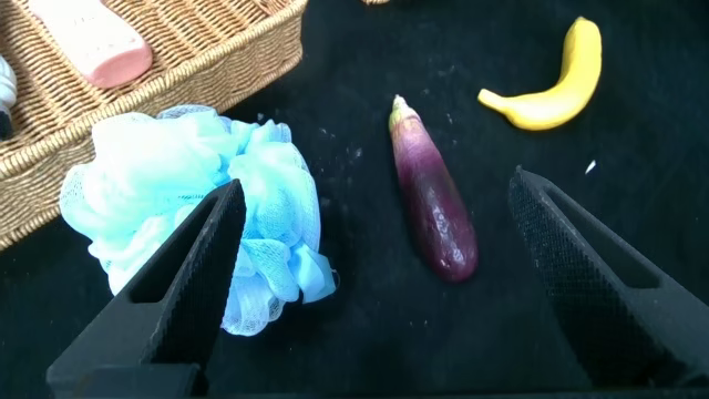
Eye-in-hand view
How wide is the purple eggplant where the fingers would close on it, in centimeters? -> 3.9
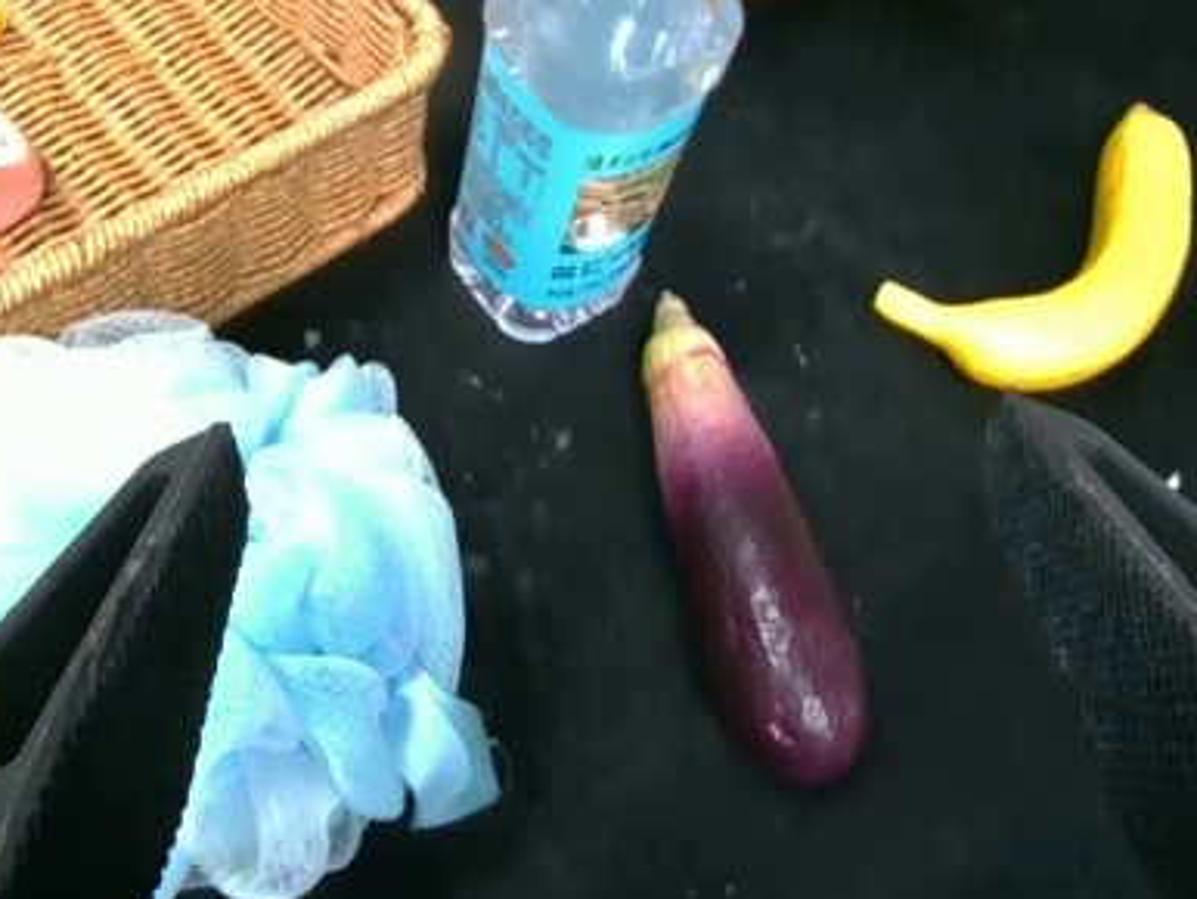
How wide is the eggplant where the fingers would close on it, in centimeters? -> 3.9
